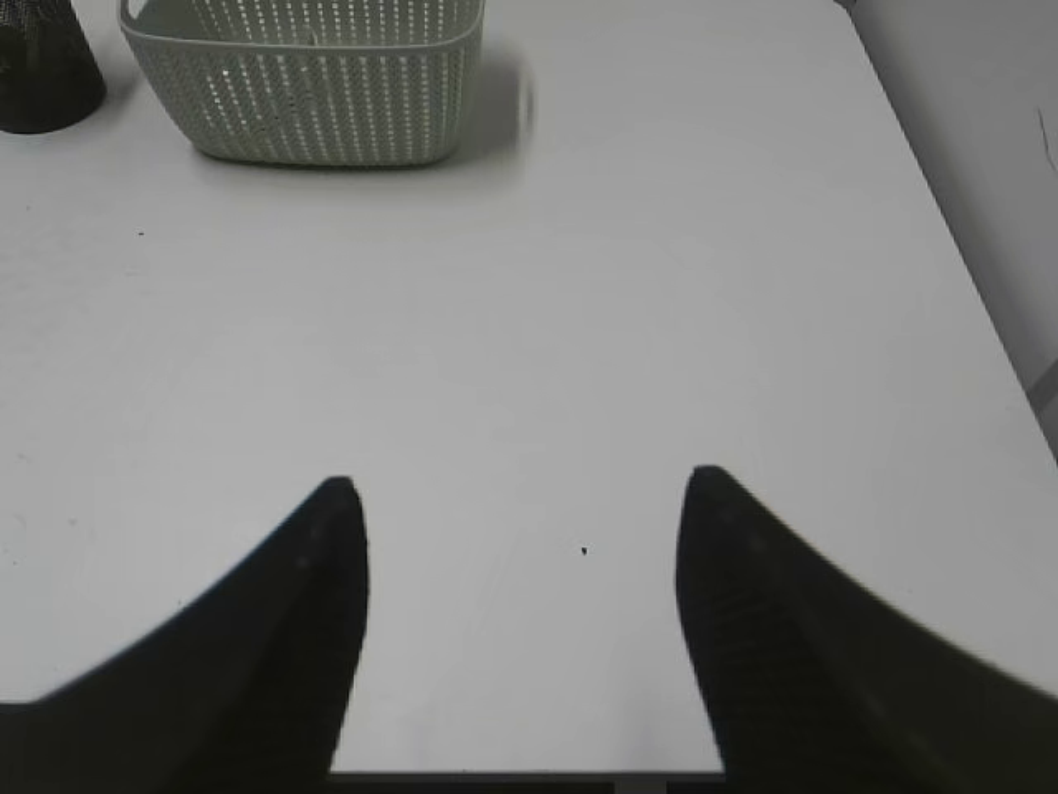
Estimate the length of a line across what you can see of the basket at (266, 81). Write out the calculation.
Physical size ≈ 18.6 cm
Edge pixels: (151, 83), (473, 83)
Size in pixels = 473 - 151 = 322 px
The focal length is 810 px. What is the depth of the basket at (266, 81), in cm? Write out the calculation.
Distance from the camera = focal length · physical size / size in pixels = 810 · 18.6 / 322 = 46.8 cm
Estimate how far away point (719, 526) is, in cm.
10.1
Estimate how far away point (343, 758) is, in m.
0.310
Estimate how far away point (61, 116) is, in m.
0.532
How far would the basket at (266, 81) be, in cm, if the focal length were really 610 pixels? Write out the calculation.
Distance from the camera = focal length · physical size / size in pixels = 610 · 18.6 / 322 = 35.2 cm
